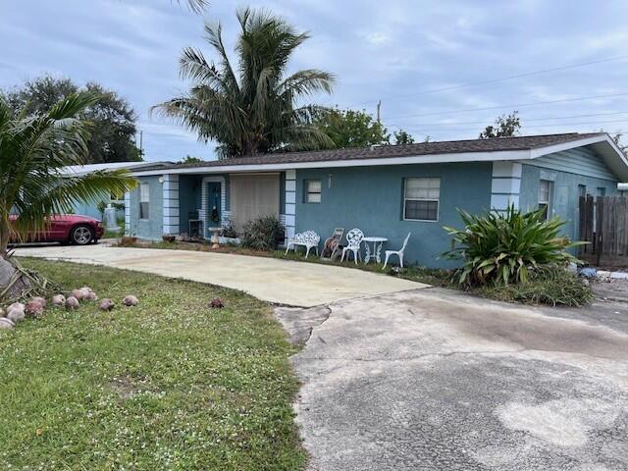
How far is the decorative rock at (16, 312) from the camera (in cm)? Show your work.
Opposite edges: (15, 302), (15, 322)
True size ~ 23.1 cm
Apparent size = 322 - 302 = 20 px
Focal length ~ 470 px
Depth = focal length * true size / apparent size = 470 * 23.1 / 20 = 542.9 cm
